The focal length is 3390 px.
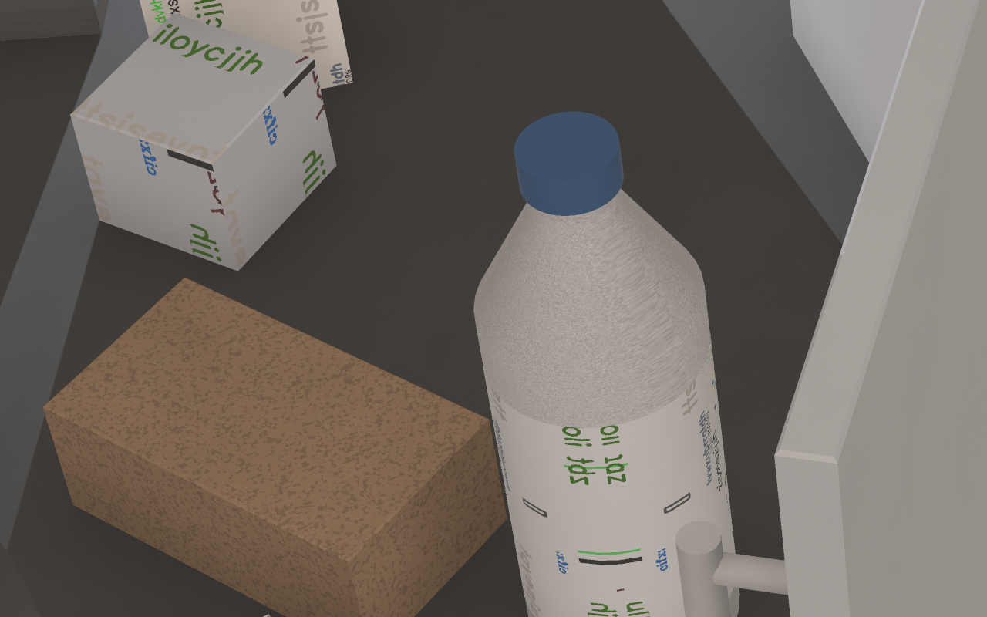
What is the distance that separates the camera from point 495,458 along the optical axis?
1.11m

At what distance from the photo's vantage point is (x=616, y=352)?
0.97 meters

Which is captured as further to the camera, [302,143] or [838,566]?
[302,143]

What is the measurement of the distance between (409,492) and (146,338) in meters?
0.12

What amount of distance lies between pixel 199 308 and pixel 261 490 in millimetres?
91

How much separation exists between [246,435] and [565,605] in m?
0.12

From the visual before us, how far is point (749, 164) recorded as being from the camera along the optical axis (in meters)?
1.24

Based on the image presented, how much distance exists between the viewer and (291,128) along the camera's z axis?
4.044 feet

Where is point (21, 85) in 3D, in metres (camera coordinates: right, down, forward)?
(-0.185, -0.087, 1.326)

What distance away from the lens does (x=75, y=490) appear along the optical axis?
1.15m

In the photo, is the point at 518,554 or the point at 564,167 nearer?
the point at 564,167

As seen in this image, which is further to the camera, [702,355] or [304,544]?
[304,544]

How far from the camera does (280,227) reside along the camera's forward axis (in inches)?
49.10

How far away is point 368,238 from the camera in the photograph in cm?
123.7

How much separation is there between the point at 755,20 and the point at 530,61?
0.288ft

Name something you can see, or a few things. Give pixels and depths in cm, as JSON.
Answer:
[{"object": "bottle", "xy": [598, 384], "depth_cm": 97.6}]

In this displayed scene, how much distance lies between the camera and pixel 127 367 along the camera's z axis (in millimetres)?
1131

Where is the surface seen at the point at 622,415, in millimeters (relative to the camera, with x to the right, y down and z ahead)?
(38, 31, 986)
